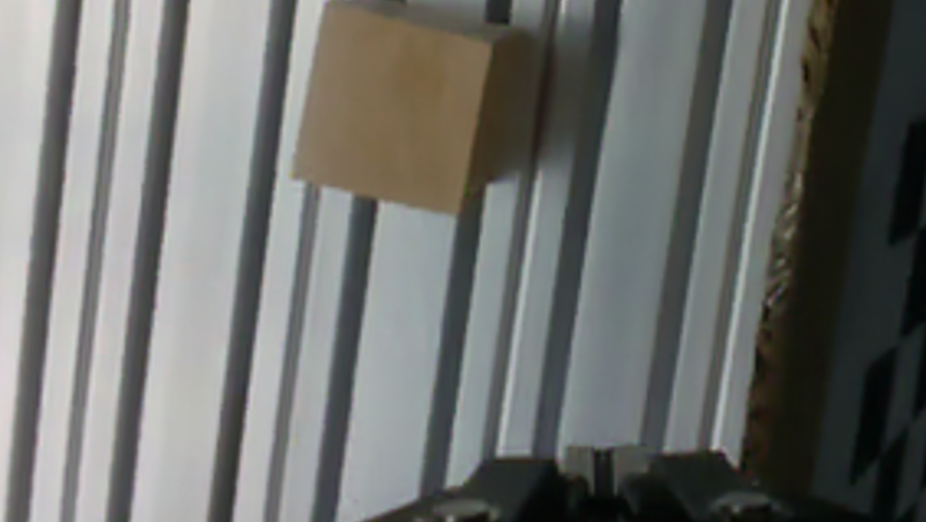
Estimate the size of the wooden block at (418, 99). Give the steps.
Actual span ≈ 6.3 cm
Endpoints: (399, 200), (436, 13)
Span in the image = √((436 − 399)² + (200 − 13)²) = 191 px
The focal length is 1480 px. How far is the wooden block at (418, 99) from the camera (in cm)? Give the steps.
Depth = focal length × actual span ÷ span in the image = 1480 × 6.3 ÷ 191 = 48.8 cm
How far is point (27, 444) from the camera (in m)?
0.574
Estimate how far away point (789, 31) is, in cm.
53.2
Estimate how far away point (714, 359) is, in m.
0.548
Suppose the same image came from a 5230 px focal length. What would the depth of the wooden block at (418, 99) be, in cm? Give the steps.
Depth = focal length × actual span ÷ span in the image = 5230 × 6.3 ÷ 191 = 172.5 cm
